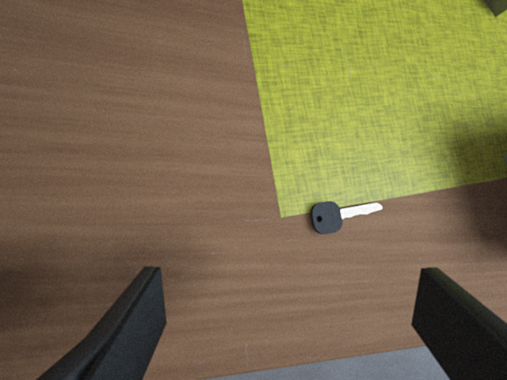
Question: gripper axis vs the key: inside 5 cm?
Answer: Yes.

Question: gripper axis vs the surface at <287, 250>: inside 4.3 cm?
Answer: Yes.

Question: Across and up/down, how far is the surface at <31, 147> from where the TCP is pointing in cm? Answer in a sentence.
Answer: The planar move that aligns the end effector with the surface at <31, 147> is 12.0 cm to the left and 4.1 cm up.

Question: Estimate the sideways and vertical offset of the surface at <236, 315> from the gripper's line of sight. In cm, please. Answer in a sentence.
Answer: Pointing the fingers straight at the surface at <236, 315> calls for a shift of 2.2 cm to the left and 4.8 cm down.

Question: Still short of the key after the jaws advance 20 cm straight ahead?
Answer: No.

